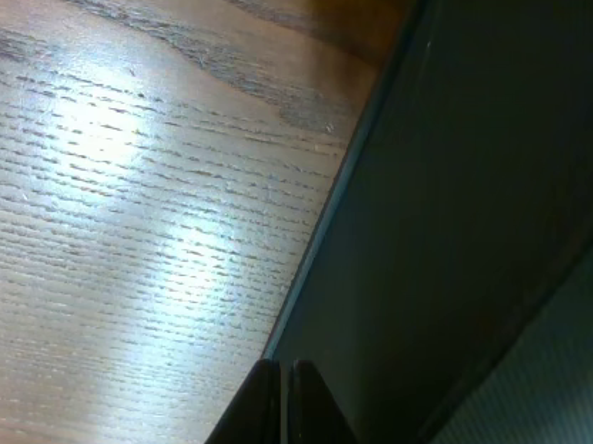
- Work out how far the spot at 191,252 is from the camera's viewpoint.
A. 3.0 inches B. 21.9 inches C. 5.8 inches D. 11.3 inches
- C.
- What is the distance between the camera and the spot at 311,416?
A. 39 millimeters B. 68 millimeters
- B.
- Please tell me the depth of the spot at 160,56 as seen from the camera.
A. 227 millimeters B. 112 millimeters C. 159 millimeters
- B.
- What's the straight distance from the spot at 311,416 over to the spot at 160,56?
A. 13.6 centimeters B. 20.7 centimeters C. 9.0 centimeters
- C.
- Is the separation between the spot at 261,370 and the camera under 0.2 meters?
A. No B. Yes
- B.
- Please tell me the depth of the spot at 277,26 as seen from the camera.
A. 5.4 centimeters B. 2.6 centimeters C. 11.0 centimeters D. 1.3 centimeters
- C.
